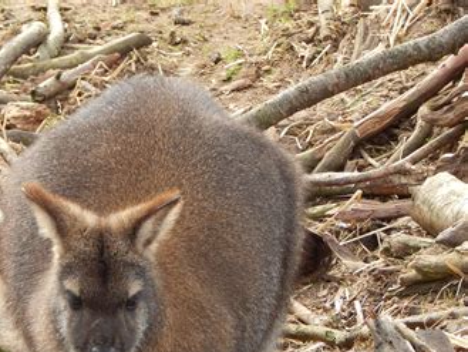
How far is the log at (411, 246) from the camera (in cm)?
587.9
